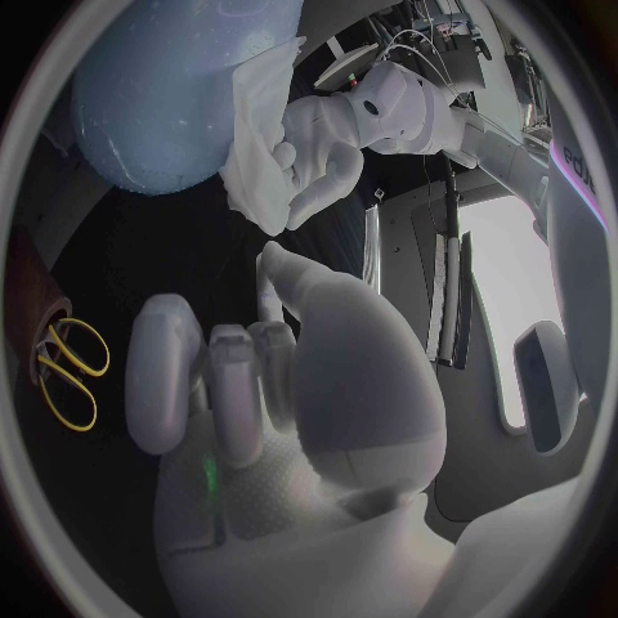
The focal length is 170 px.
For this image, determine the depth of the surface at (417, 224). In feet, please. No need to be exact.
Answer: 6 ft
Which is nearest the camera out of the surface at (448, 238) and the surface at (384, 195)?
Answer: the surface at (448, 238)
Find the depth of the surface at (401, 210). In feet, please. No need to be exact.
Answer: 7 ft
which of the surface at (421, 295) and the surface at (451, 272) does the camera see from farther away
Answer: the surface at (421, 295)
What's the spatial distance between the surface at (401, 210) and the surface at (443, 286)? In feet, please. No need to be exact.
Answer: 7 ft
Are the camera and the surface at (443, 286) separated by more than 3 ft? (Y/N)
Answer: N
Please compute the straight-line distance between the surface at (448, 238) and the surface at (384, 195). In feet, please. No need to be exact.
Answer: 8 ft
